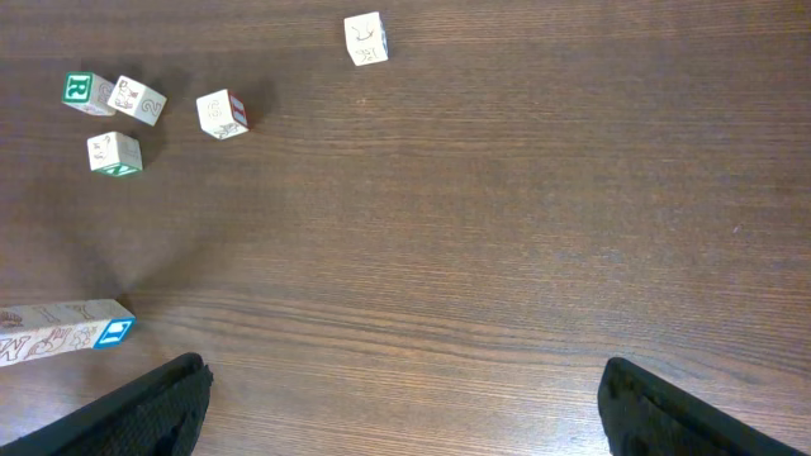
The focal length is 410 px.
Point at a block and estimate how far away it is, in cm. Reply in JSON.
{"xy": [46, 329], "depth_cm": 30.1}
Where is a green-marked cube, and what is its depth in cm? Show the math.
Pixel: (114, 150)
Edge pixels: (110, 132), (118, 176)
Size in the image = sqrt((118 - 110)^2 + (176 - 132)^2) = 45 px
True size ≈ 4.1 cm
Depth = focal length * true size / size in the image = 410 * 4.1 / 45 = 37.4 cm
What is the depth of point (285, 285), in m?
0.365
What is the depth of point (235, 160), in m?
0.386
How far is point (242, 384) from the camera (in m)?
0.361
